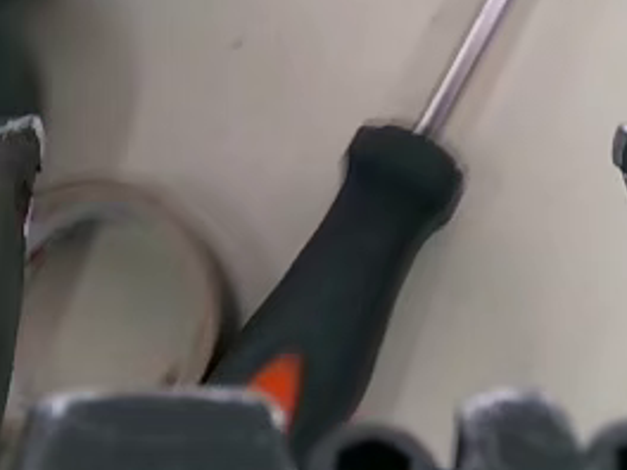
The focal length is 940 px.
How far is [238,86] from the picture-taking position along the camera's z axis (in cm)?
18.6

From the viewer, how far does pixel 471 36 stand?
7.27 inches

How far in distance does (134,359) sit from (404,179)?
59 mm

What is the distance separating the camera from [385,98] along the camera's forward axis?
0.600 ft

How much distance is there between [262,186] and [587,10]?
7.2cm

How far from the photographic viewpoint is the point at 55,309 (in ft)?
0.582

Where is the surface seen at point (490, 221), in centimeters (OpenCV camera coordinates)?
(3.3, -0.3, 17.6)

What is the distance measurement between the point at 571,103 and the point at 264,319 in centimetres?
7.2

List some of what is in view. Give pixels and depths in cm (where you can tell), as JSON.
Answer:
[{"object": "tape ring", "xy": [127, 245]}, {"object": "black-handled screwdriver", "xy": [343, 269], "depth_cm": 15.9}]

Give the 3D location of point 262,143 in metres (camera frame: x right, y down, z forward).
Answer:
(-0.010, -0.018, 0.182)

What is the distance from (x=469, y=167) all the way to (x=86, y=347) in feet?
0.257

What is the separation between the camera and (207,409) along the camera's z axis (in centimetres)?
5.4

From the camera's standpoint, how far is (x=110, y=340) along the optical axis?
17.5cm

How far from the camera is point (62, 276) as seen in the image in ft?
0.586

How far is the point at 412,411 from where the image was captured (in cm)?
17.1
